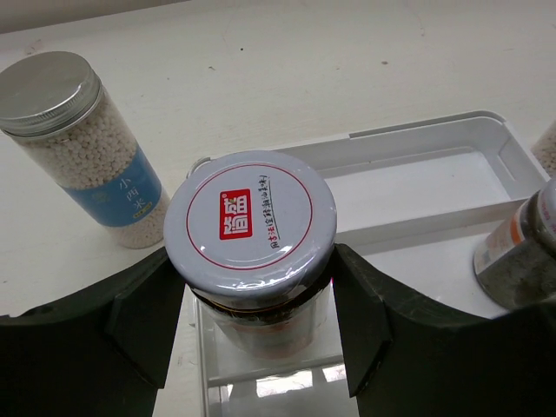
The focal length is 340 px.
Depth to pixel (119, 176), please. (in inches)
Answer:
8.8
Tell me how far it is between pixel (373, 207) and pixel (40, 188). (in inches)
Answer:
12.7
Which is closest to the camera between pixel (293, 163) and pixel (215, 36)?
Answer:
pixel (293, 163)
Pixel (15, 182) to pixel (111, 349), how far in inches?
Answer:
13.8
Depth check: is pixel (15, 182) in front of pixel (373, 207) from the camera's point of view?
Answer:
No
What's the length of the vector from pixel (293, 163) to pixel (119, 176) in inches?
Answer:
5.6
